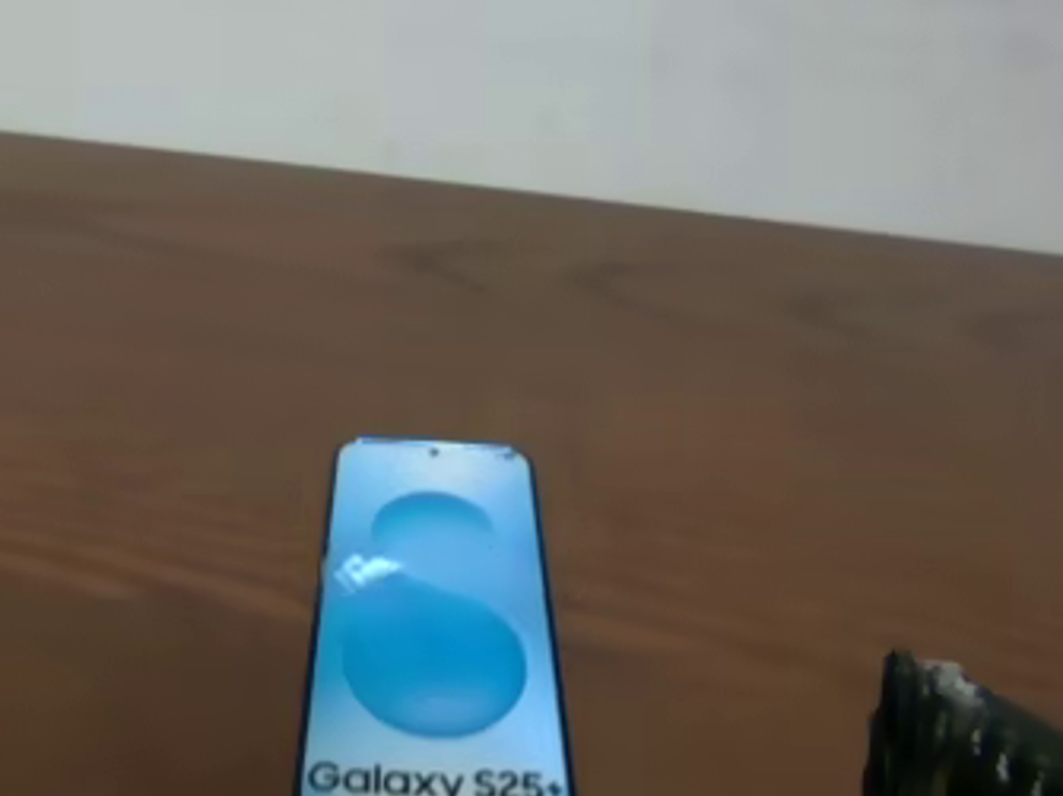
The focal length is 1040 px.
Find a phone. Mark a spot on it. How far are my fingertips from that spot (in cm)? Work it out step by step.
Where the fingertips would meet: pixel (381, 718), depth ≈ 9.5 cm
Phone: pixel (436, 765), depth ≈ 28.2 cm
Forward = object depth - fingertip depth = 28.2 - 9.5 = 18.7 cm
Right of the fingertips ≈ 1.3 cm
Down from the fingertips ≈ 7.9 cm
Straight-line distance = √(forward² + right² + down²) = √(18.7² + 1.3² + 7.9²) = 20.3 cm
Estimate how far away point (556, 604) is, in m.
0.346
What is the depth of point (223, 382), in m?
0.440
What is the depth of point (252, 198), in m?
0.593
